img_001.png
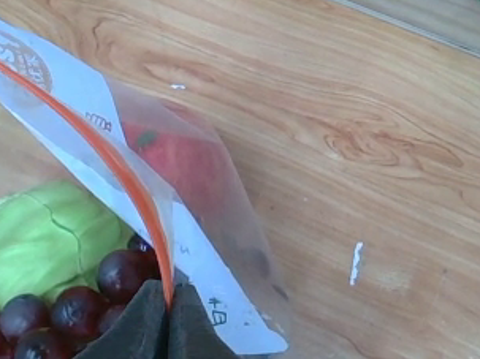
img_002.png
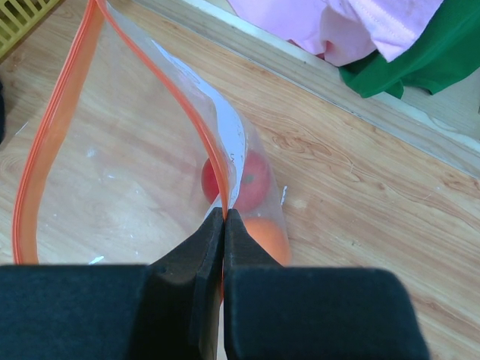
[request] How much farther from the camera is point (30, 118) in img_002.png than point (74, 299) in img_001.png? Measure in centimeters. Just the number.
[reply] 15.0
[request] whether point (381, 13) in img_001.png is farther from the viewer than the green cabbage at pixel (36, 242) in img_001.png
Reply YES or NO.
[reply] YES
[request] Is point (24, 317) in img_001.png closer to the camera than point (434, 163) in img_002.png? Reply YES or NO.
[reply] YES
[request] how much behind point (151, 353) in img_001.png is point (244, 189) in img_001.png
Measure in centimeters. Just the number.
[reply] 28.3
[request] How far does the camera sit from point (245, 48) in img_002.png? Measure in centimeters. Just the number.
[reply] 40.1
